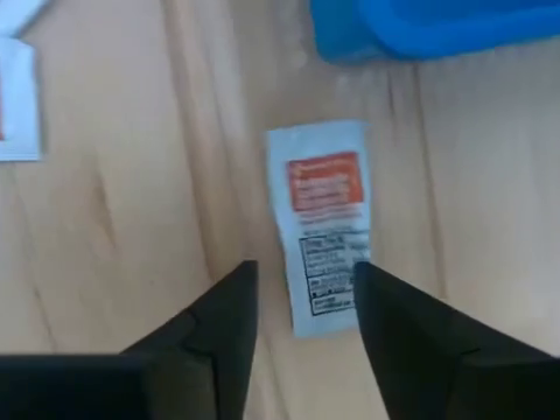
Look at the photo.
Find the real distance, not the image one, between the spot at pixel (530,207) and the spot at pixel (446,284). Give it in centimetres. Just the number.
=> 3.9
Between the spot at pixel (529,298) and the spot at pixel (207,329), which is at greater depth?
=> spot at pixel (529,298)
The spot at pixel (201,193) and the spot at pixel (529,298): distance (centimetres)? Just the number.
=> 11.5
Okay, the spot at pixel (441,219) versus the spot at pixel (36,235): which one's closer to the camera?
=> spot at pixel (36,235)
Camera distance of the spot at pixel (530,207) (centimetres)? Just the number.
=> 12.8
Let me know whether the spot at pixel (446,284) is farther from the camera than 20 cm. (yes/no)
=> no
